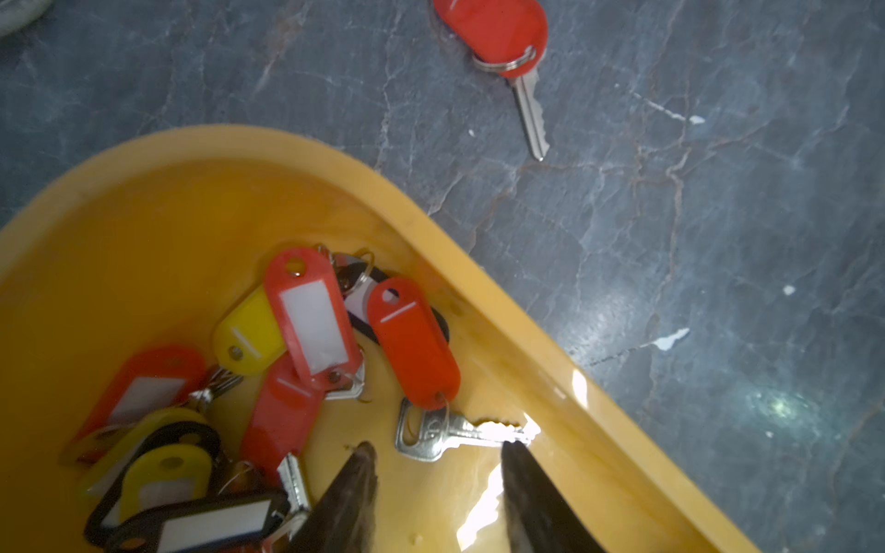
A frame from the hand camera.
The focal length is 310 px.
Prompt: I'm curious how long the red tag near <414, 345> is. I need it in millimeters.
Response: Taking its longest dimension, the red tag near <414, 345> measures about 48 mm.

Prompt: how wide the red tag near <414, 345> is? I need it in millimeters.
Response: Width-wise, the red tag near <414, 345> comes in at 22 mm.

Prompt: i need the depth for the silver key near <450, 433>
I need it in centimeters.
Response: Along the camera's viewing axis, the silver key near <450, 433> is 11.9 cm out.

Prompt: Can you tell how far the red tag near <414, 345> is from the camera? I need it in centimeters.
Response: The camera sees the red tag near <414, 345> at a depth of 11.2 cm.

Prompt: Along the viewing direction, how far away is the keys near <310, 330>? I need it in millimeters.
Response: In camera coordinates, the keys near <310, 330> has a depth of 104 mm.

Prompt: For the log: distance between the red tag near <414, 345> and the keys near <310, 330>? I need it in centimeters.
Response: The real-world distance between the red tag near <414, 345> and the keys near <310, 330> is approximately 3.6 cm.

